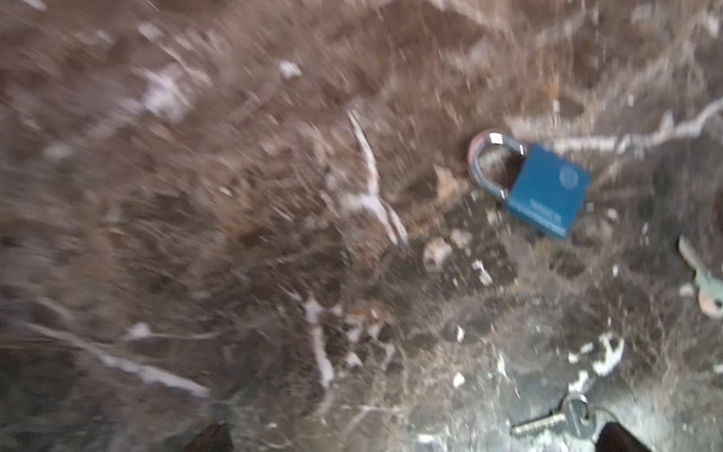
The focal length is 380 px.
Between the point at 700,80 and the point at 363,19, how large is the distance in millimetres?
206

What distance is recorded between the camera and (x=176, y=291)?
0.635ft

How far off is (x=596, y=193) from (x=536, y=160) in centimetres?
4.4

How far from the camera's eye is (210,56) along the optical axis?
0.22 metres

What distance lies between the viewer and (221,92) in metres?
0.21

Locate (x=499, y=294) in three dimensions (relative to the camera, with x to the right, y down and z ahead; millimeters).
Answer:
(72, 33, 187)

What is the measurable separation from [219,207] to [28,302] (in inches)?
3.61

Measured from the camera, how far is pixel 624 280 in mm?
186

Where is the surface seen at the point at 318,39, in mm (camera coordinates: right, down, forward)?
(-23, -97, 217)

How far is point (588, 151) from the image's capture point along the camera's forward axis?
20.0 cm

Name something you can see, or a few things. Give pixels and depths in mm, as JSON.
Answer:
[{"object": "flat silver key", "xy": [705, 281], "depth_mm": 182}]

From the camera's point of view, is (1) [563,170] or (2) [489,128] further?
(2) [489,128]

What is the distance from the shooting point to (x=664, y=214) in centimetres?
19.1

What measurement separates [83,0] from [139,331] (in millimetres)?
169

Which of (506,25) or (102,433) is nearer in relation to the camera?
(102,433)

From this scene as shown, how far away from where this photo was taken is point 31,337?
19.2 cm

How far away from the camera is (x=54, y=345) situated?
0.627 feet
